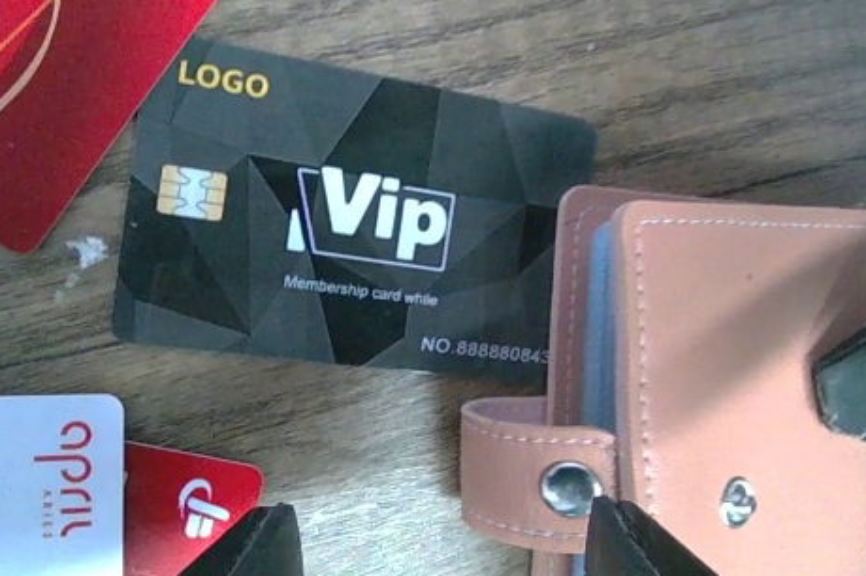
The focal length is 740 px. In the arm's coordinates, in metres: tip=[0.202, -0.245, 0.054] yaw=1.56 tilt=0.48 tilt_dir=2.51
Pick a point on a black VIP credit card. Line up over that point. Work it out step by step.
Black VIP credit card: pixel (326, 215)
Going straight down, the gripper lands at: (373, 450)
Gap right in the picture ≈ -0.008 m
Gap up in the picture ≈ 0.045 m
Picture right, in the arm's axes = (cos(yaw), sin(yaw)) = (cos(1.56), sin(1.56)) = (0.011, 1.000)
Picture up, in the arm's axes = (-sin(yaw), cos(yaw)) = (-1.000, 0.011)
Move = gap right * picture right + gap up * picture up = -0.008 * (0.011, 1.000) + 0.045 * (-1.000, 0.011) = (-0.045, -0.008) m
New position = tip + move = (0.202, -0.245) + (-0.045, -0.008) = (0.157, -0.253) m
Length of the move = sqrt((-0.045)^2 + (-0.008)^2) = 0.046 m
Already lined up (within 0.02 m)? 0.046 >= 0.02, so no
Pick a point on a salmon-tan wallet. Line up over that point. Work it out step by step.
Salmon-tan wallet: pixel (731, 292)
Going straight down, the gripper lands at: (373, 450)
Gap right in the picture ≈ 0.060 m
Gap up in the picture ≈ 0.030 m
Picture right, in the arm's axes = (cos(yaw), sin(yaw)) = (cos(1.56), sin(1.56)) = (0.011, 1.000)
Picture up, in the arm's axes = (-sin(yaw), cos(yaw)) = (-1.000, 0.011)
Move = gap right * picture right + gap up * picture up = 0.060 * (0.011, 1.000) + 0.030 * (-1.000, 0.011) = (-0.029, 0.060) m
New position = tip + move = (0.202, -0.245) + (-0.029, 0.060) = (0.173, -0.185) m
Length of the move = sqrt((-0.029)^2 + 0.060^2) = 0.067 m
Already lined up (within 0.02 m)? 0.067 >= 0.02, so no
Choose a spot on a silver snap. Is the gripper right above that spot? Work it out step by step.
Silver snap: pixel (569, 484)
Going straight down, the gripper lands at: (373, 450)
Gap right in the picture ≈ 0.027 m
Gap up in the picture ≈ -0.001 m
Picture right, in the arm's axes = (cos(yaw), sin(yaw)) = (cos(1.56), sin(1.56)) = (0.011, 1.000)
Picture up, in the arm's axes = (-sin(yaw), cos(yaw)) = (-1.000, 0.011)
Move = gap right * picture right + gap up * picture up = 0.027 * (0.011, 1.000) + (-0.001) * (-1.000, 0.011) = (0.001, 0.027) m
New position = tip + move = (0.202, -0.245) + (0.001, 0.027) = (0.203, -0.218) m
Length of the move = sqrt(0.001^2 + 0.027^2) = 0.027 m
Lined up (within 0.02 m)? 0.027 >= 0.02, so no
